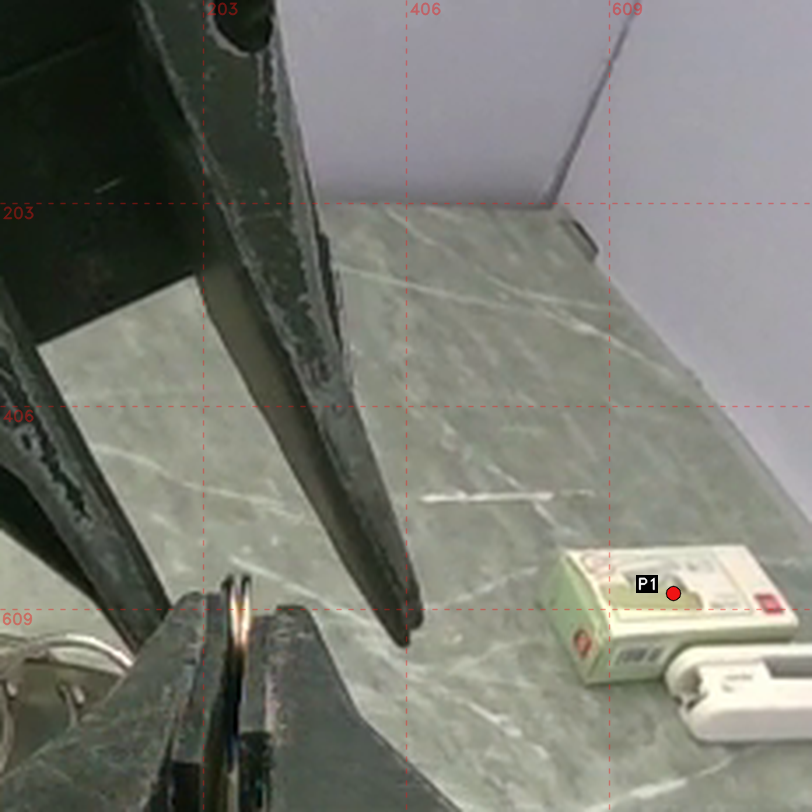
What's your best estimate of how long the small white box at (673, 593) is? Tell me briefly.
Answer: around 12 cm
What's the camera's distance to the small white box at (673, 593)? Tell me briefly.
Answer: 65 cm, roughly.
